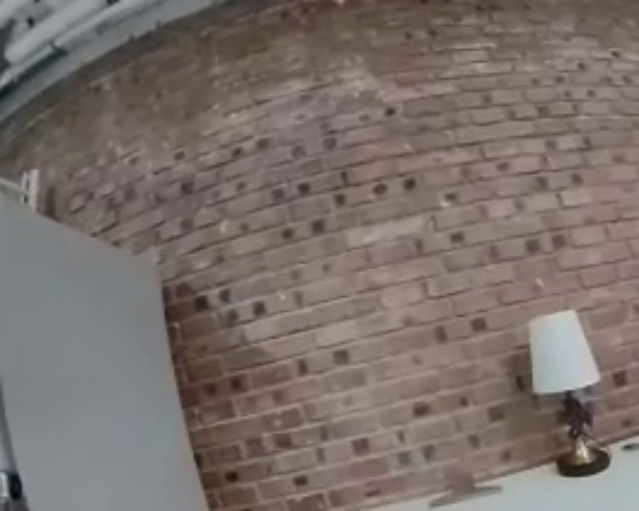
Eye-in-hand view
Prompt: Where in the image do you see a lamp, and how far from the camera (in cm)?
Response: <562, 364>, 61.6 cm

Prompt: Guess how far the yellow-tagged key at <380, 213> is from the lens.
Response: not in frame

